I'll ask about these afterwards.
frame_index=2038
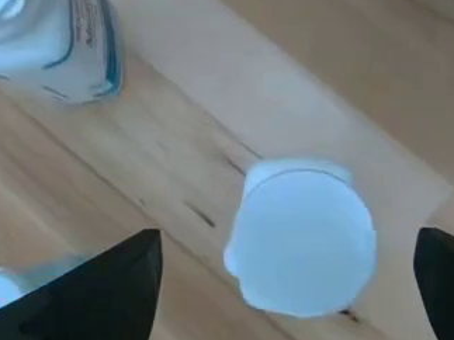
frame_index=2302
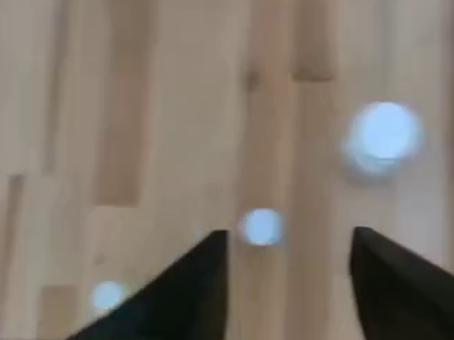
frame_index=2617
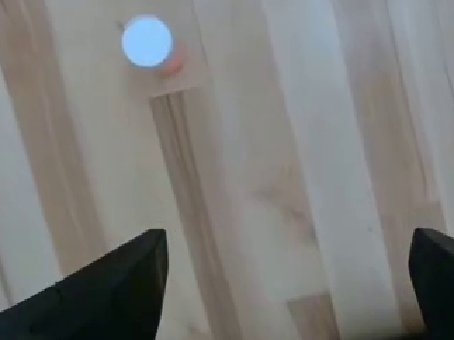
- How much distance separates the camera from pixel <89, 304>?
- 2.7 in.
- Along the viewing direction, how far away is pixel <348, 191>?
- 12.1 in.
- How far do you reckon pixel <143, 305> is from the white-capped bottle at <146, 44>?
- 7.1 in.
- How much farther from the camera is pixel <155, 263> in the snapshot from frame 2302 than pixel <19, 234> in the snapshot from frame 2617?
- 3.3 in.
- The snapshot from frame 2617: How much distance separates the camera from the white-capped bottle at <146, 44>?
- 9.5 in.
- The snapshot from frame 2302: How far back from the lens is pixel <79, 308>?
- 16.3 in.
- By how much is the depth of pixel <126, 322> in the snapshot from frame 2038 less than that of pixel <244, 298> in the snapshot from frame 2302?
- 11.9 in.
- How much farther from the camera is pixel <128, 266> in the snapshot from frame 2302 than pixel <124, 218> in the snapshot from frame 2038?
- 7.8 in.
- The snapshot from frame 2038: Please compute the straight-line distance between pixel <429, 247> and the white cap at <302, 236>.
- 1.3 in.
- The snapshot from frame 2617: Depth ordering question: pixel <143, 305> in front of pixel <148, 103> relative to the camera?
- Yes.
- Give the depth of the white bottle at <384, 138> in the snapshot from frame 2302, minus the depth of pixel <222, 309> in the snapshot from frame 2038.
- 3.6 in.
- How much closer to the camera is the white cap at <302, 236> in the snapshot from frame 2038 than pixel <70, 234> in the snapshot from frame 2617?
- 7.9 in.
